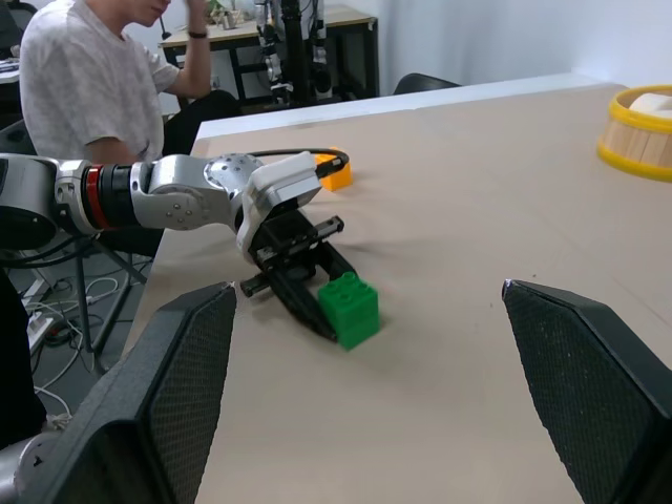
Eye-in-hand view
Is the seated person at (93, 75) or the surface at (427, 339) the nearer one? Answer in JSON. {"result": "surface at (427, 339)"}
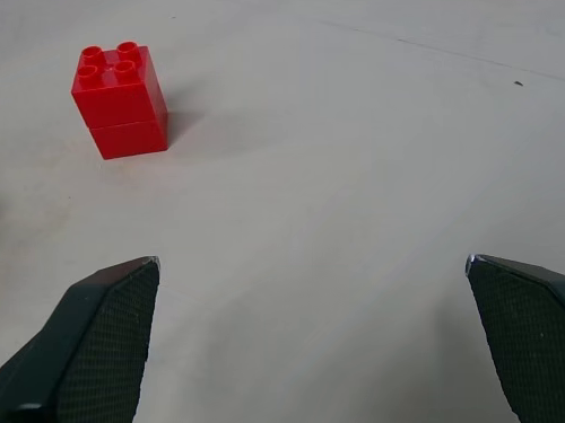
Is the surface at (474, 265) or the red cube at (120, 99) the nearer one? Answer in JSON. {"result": "surface at (474, 265)"}
